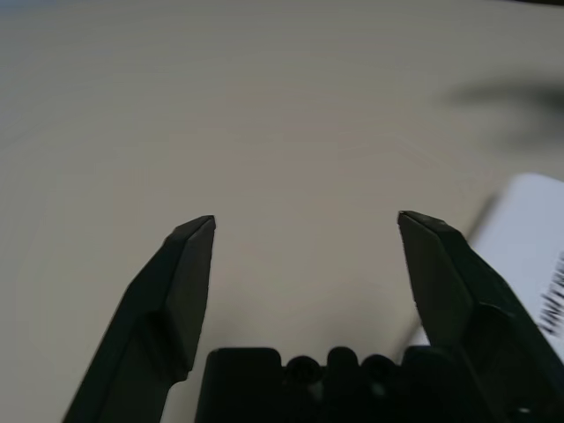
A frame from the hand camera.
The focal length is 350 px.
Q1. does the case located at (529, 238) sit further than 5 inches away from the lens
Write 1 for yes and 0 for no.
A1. 1

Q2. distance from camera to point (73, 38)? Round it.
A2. Around 20 inches.

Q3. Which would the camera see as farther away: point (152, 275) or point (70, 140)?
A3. Point (70, 140).

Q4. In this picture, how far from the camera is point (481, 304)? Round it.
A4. Around 3 inches.

